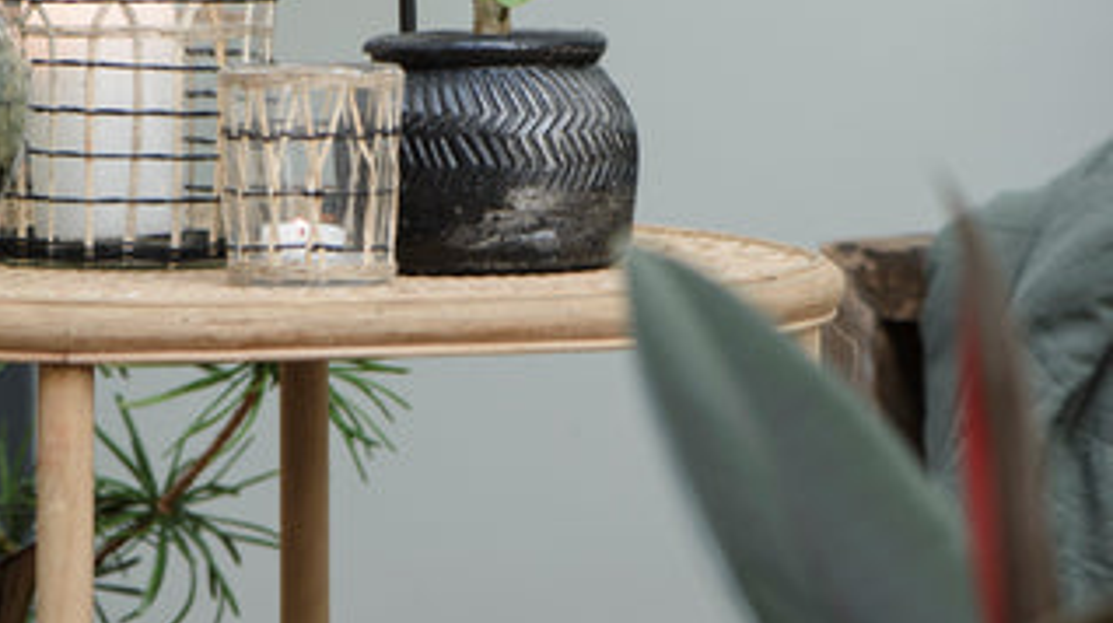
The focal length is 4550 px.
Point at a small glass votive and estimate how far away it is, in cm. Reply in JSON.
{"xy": [309, 173], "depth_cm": 206.5}
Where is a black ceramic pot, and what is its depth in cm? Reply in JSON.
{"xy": [509, 152], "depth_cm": 210.1}
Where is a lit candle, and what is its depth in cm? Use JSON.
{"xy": [106, 103], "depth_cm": 214.4}
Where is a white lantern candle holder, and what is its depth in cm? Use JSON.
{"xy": [124, 36], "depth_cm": 214.2}
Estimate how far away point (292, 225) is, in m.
2.060
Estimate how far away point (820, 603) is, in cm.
119.9
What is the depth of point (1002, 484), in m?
1.155
